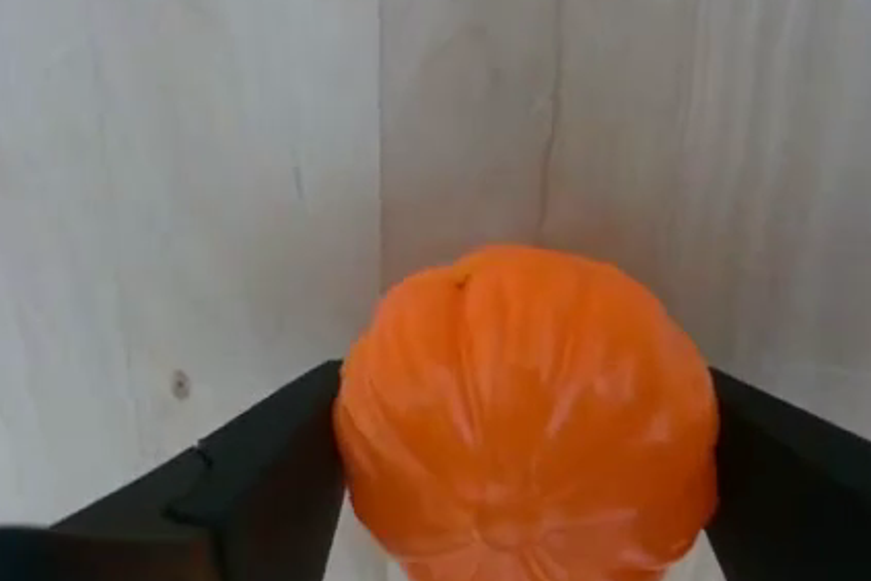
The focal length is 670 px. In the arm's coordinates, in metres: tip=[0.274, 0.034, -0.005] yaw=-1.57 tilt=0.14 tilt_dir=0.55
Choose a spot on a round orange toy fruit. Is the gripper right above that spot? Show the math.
Round orange toy fruit: at (528, 411)
Going straight down, the gripper lands at: (519, 397)
Error right in the picture ~ 0.001 m
Error up in the picture ~ 0.011 m (measured in the arm's xy plane; from this camera angle, the point appears below the landing spot)
Picture right, in the arm's axes = (cos(yaw), sin(yaw)) = (cos(-1.57), sin(-1.57)) = (0.001, -1.000)
Picture up, in the arm's axes = (-sin(yaw), cos(yaw)) = (1.000, 0.001)
Move = error right * picture right + error up * picture up = 0.001 * (0.001, -1.000) + 0.011 * (1.000, 0.001) = (0.011, -0.001) m
New position = tip + move = (0.274, 0.034) + (0.011, -0.001) = (0.285, 0.033) m
Length of the move = sqrt(0.011**2 + (-0.001)**2) = 0.011 m
Lined up (within 0.02 m)? 0.011 < 0.02, so yes
